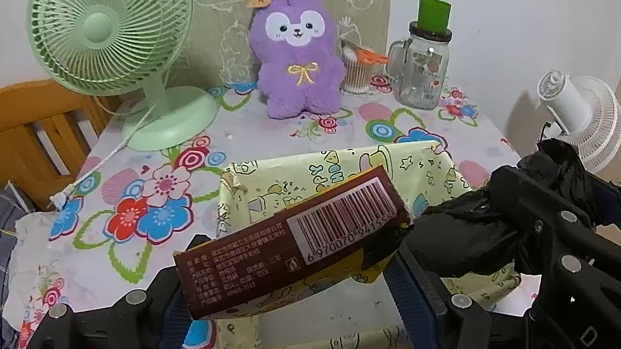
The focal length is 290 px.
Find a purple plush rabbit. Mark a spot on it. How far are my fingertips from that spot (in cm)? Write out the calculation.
Where the fingertips would meet: pixel (295, 239), depth ≈ 13.1 cm
Purple plush rabbit: pixel (295, 55), depth ≈ 40.6 cm
Forward = object depth − fingertip depth = 40.6 − 13.1 = 27.5 cm
Right of the fingertips ≈ -0.1 cm
Down from the fingertips ≈ -19.4 cm
Straight-line distance = √(forward² + right² + down²) = √(27.5² + (-0.1)² + (-19.4)²) = 33.7 cm
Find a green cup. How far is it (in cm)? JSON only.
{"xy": [434, 16], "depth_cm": 36.5}
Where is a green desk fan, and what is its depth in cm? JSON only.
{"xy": [113, 21], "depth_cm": 23.7}
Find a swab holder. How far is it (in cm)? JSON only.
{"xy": [359, 69], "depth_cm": 47.2}
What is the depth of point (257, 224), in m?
0.08
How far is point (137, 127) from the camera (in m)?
0.41
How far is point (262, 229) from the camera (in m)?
0.08
